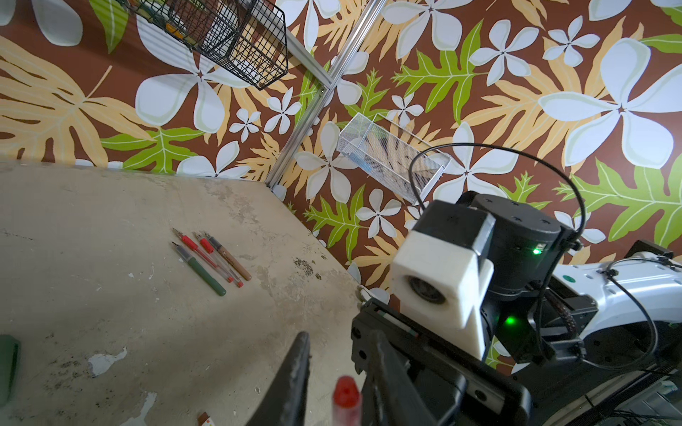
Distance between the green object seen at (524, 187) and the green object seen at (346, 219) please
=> 48.9 cm
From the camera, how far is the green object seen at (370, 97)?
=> 74.9 cm
